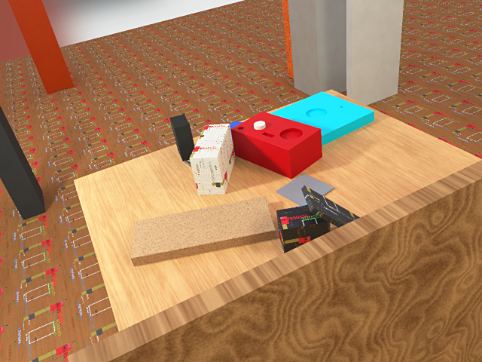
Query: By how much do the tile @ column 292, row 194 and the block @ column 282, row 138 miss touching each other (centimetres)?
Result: Approx. 0.8 cm
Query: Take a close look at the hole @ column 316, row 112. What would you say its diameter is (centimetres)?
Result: Approx. 5.2 cm
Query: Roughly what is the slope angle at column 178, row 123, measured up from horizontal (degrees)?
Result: Approx. 2°
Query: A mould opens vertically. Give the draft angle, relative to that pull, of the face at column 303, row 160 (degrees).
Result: Approx. 0°
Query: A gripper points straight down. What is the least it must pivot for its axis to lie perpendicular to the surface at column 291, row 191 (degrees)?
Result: Approx. 0°
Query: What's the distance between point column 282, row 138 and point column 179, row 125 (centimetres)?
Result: Approx. 24.0 cm
